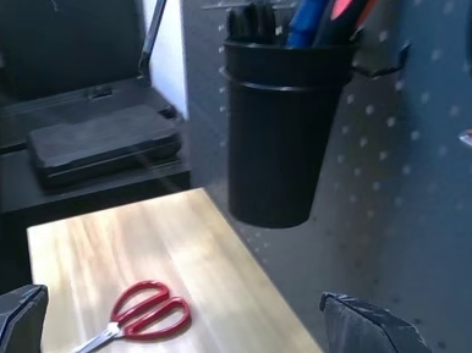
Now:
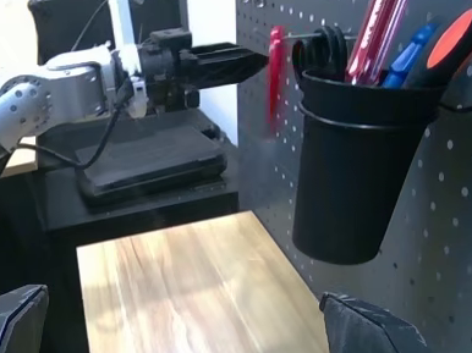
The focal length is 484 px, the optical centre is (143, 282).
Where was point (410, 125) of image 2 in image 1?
[323, 87]
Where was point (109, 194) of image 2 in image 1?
[64, 175]
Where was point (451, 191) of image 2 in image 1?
[371, 155]
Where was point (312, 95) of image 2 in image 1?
[232, 59]
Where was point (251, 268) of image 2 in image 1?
[200, 243]
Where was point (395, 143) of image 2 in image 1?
[310, 105]
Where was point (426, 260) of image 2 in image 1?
[354, 225]
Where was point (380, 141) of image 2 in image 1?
[296, 103]
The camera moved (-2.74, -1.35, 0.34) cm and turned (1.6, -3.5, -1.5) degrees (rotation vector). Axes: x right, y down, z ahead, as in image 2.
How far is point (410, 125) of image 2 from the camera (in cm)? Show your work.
Match in image 1: (323, 87)
Lens distortion: small
Without the rotation = (323, 87) rotated by (-1.6, 3.5, 1.5) degrees = (360, 103)
Parallax in x = 360 - 410 = -50 px
Pixels from centre = 360 - 143 = 217 px
Depth = (focal length * move right - pixels from centre * move ahead) / parallax = (484 * (-2.74) - 217 * 0.34) / (-50) = (-1326.16 - 73.78) / (-50) = -1399.94 / (-50) = 28.0 cm
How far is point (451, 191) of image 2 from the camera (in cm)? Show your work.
Match in image 1: (371, 155)
Lens distortion: too large to triangulate
Depth ≈ 33.7 cm
